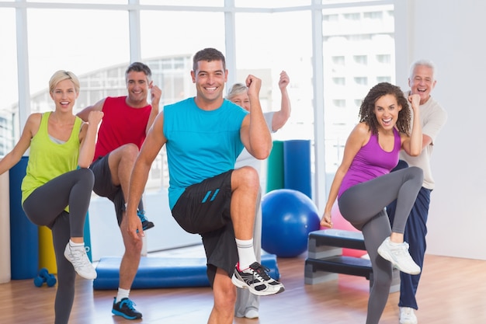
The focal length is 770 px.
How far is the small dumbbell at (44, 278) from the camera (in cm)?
649.2
